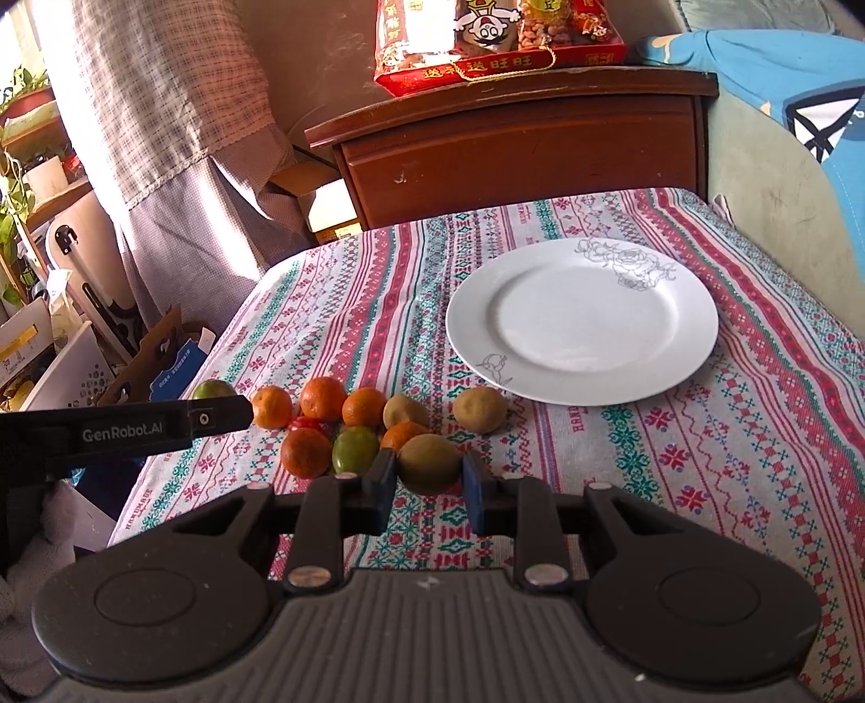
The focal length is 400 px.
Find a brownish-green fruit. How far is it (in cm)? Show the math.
Position in the image: (430, 464)
Edge pixels: (429, 433), (429, 496)
Size in the image = 496 − 433 = 63 px
Actual size ≈ 2.3 cm
Depth = focal length × actual size ÷ size in the image = 400 × 2.3 ÷ 63 = 14.6 cm
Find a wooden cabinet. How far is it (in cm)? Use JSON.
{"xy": [519, 146], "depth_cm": 40.6}
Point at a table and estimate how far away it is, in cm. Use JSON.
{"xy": [703, 460], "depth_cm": 17.3}
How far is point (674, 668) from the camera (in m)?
0.032
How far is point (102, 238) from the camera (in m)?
0.605
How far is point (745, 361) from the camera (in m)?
0.209
